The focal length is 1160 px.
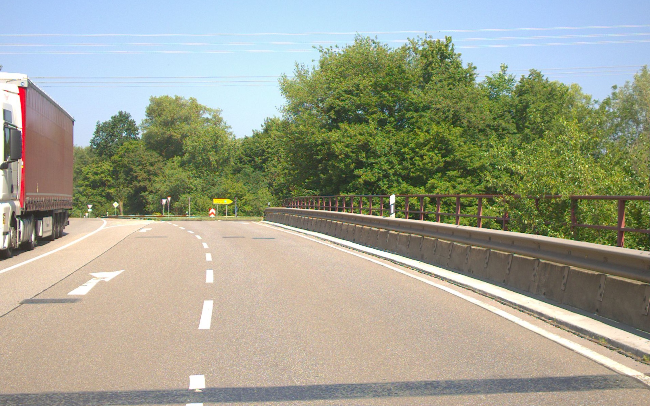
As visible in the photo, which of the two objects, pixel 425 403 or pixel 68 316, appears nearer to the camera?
pixel 425 403

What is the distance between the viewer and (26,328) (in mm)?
12127

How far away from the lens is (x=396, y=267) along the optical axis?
21.4 meters

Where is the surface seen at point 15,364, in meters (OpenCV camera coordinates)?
(-2.59, 1.39, 9.76)

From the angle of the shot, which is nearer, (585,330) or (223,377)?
(223,377)

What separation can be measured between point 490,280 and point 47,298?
6.56 meters

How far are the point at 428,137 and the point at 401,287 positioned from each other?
44.0 meters

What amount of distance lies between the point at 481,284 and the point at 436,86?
49.9 m

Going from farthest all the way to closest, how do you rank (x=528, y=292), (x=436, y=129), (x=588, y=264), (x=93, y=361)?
(x=436, y=129) → (x=528, y=292) → (x=588, y=264) → (x=93, y=361)

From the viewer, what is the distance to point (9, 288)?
55.1 feet

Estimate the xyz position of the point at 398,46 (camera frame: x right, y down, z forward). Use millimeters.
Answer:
(4626, -9198, 70388)

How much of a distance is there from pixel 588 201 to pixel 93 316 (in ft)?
25.1

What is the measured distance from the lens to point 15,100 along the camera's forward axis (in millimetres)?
24649

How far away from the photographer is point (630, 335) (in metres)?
11.1

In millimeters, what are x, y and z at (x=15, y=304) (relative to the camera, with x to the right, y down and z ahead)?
(-3866, 1325, 14609)

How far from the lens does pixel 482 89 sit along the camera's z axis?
219 feet

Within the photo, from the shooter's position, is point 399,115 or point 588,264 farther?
point 399,115

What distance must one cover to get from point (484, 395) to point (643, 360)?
2.22 m

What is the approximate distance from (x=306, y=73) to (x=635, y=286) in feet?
194

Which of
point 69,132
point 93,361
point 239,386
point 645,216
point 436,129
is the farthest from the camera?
point 436,129

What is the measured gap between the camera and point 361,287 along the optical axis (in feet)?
56.1

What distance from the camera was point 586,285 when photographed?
1329 centimetres

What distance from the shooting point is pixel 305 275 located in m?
19.5
